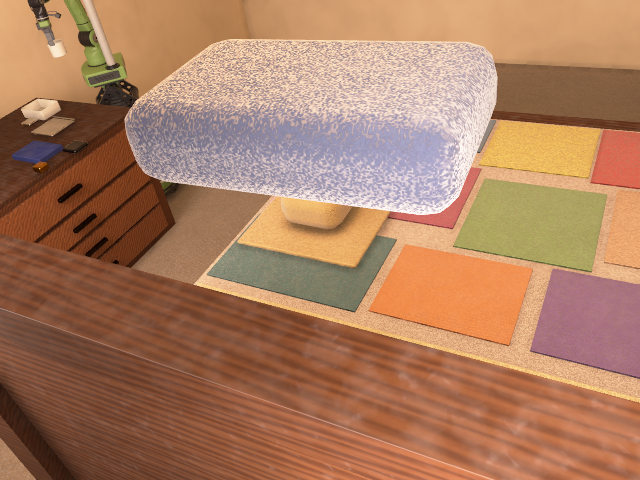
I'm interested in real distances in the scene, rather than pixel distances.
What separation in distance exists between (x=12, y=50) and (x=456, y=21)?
349.9 cm

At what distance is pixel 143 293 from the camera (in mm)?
1110

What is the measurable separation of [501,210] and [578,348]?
0.70 m

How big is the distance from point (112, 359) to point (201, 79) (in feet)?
1.70

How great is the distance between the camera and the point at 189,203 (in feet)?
13.40

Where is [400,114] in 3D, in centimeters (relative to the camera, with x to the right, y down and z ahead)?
(9.9, -15.4, 71.5)

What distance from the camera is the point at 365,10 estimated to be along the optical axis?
5.38 meters

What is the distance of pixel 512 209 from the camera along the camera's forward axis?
2255 millimetres

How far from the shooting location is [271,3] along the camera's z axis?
5.78m

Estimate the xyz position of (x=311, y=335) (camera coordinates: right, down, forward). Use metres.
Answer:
(-0.014, 0.158, 0.965)

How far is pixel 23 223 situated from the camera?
2868mm

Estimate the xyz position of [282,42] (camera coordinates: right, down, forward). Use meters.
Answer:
(-0.062, -0.328, 0.969)

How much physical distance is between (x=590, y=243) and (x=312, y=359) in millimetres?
1486

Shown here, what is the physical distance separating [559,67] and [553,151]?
2787 mm

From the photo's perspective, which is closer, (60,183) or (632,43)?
(60,183)

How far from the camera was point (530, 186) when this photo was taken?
7.722 feet

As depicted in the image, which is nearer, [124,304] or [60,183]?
[124,304]

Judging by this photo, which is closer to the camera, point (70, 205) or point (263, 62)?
point (263, 62)

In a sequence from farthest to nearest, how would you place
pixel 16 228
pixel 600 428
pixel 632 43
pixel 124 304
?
pixel 632 43 → pixel 16 228 → pixel 124 304 → pixel 600 428

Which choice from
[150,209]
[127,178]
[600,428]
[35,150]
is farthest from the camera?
[150,209]

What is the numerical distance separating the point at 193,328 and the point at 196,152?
0.34 m

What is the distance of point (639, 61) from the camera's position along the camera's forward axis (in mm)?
4623

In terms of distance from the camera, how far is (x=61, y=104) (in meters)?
3.60
